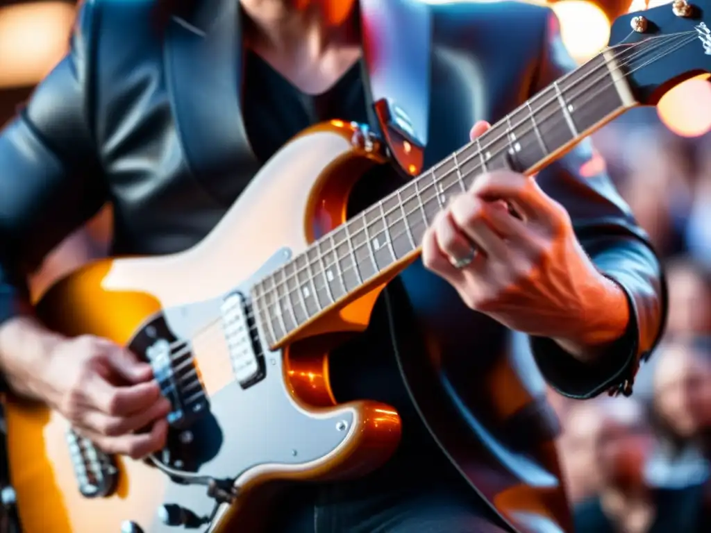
more remote of the guitar string at column 629, row 60 and the jacket sleeve at column 605, row 250:
the jacket sleeve
the fretboard at column 431, row 196 depth:
1079 mm
